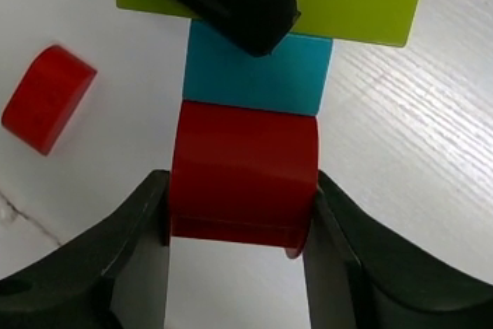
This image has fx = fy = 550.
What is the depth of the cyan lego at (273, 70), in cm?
12.6
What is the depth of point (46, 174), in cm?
34.5
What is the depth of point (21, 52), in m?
0.344
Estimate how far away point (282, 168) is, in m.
0.122
